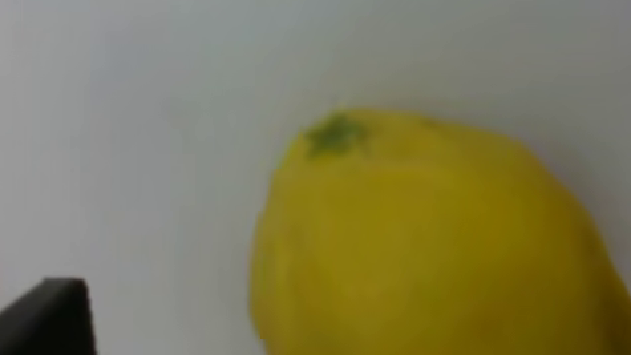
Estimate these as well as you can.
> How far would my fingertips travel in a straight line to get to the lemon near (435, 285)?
0.4 in
